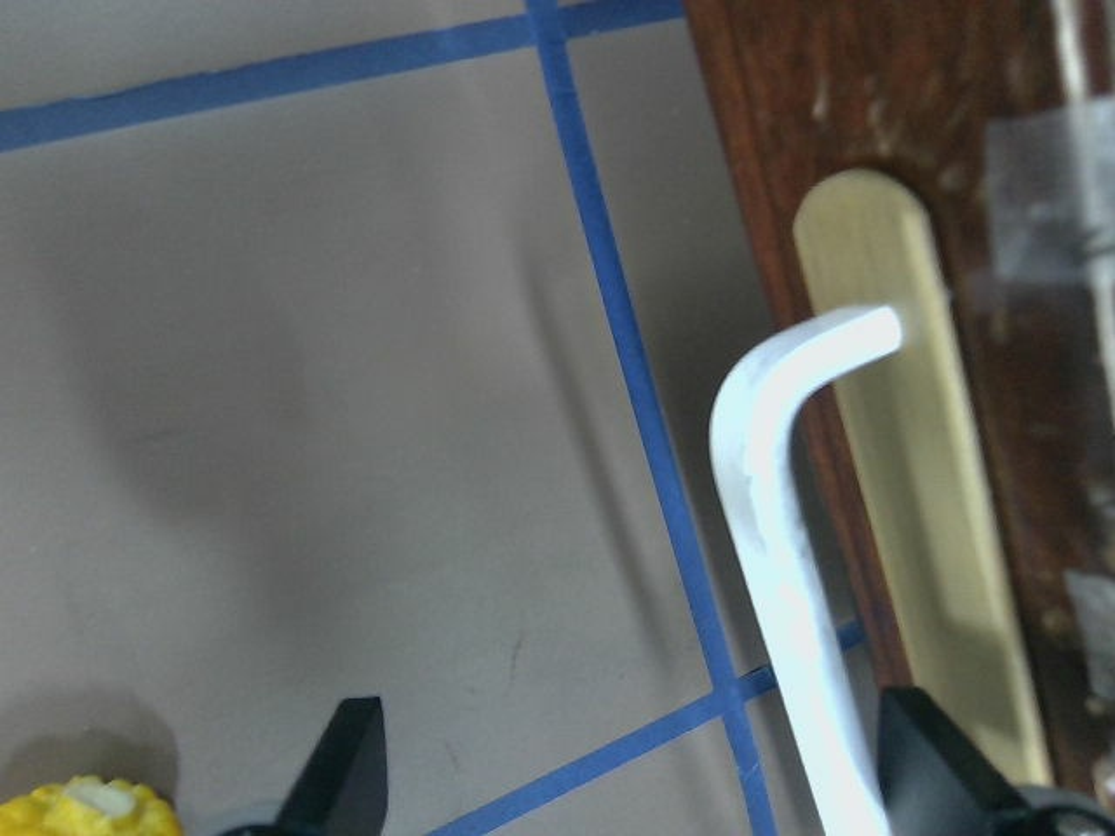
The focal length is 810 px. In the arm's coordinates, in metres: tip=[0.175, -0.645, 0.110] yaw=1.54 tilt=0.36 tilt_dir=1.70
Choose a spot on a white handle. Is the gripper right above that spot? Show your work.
White handle: at (760, 399)
Spot straight below the gripper: (485, 582)
Offset right in the picture: about 0.005 m
Offset up in the picture: about 0.062 m
Picture right, in the arm's axes = (cos(yaw), sin(yaw)) = (cos(1.54), sin(1.54)) = (0.031, 1.000)
Picture up, in the arm's axes = (-sin(yaw), cos(yaw)) = (-1.000, 0.031)
Move = offset right * picture right + offset up * picture up = 0.005 * (0.031, 1.000) + 0.062 * (-1.000, 0.031) = (-0.062, 0.007) m
Goal = tip + move = (0.175, -0.645) + (-0.062, 0.007) = (0.113, -0.638) m
Distance to move = sqrt((-0.062)^2 + 0.007^2) = 0.062 m
Lined up (within 0.02 m)? 0.062 >= 0.02, so no
